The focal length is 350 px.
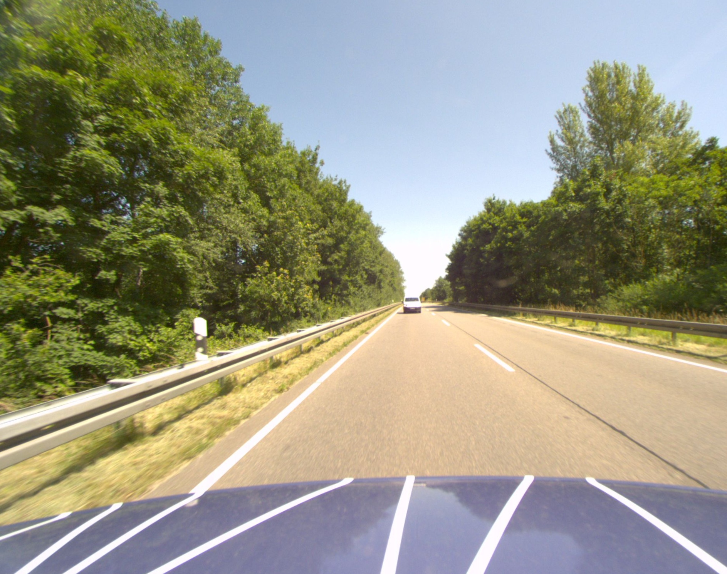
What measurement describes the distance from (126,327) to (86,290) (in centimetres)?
280

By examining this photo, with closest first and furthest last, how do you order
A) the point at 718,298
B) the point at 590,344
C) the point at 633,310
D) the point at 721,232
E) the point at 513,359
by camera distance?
the point at 513,359 → the point at 590,344 → the point at 718,298 → the point at 633,310 → the point at 721,232

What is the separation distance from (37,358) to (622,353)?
14105 mm

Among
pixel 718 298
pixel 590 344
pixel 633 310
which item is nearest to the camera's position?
pixel 590 344

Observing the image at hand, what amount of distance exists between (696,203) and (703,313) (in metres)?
12.7

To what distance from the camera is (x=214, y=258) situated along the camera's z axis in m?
13.8

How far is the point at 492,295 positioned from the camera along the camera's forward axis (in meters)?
44.1

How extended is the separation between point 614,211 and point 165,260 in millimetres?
24056

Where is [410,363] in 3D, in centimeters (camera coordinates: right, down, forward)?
(124, 193, 865)

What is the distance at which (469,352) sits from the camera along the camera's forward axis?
32.3 ft

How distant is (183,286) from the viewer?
42.2 feet

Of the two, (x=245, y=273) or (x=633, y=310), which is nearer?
(x=633, y=310)

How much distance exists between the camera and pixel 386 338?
564 inches

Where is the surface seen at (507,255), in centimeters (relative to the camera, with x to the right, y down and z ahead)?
(1497, -323, 3458)

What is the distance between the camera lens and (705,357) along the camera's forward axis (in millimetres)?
7133

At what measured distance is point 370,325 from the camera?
2002 centimetres

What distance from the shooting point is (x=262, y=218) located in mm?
18411

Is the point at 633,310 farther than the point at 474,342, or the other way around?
the point at 633,310

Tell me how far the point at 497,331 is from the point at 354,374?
9.54 metres

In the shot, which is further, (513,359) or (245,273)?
(245,273)

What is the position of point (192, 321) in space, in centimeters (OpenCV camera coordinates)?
(-482, 102, 1091)

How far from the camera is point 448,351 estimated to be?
1030cm

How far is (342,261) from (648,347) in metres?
21.6
